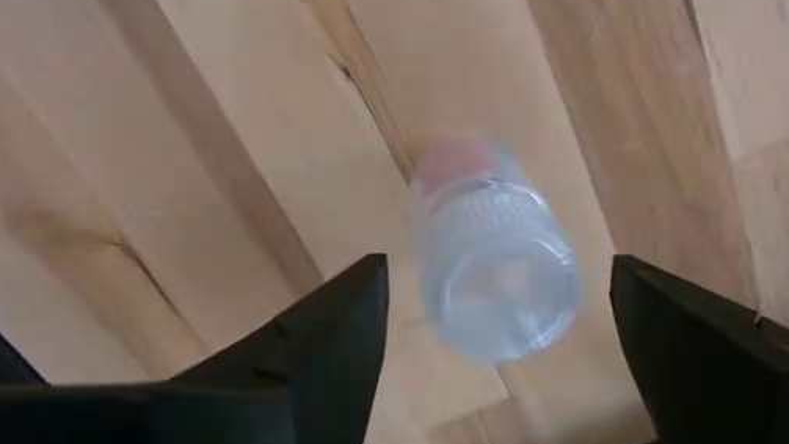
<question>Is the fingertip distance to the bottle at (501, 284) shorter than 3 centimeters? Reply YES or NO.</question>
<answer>YES</answer>
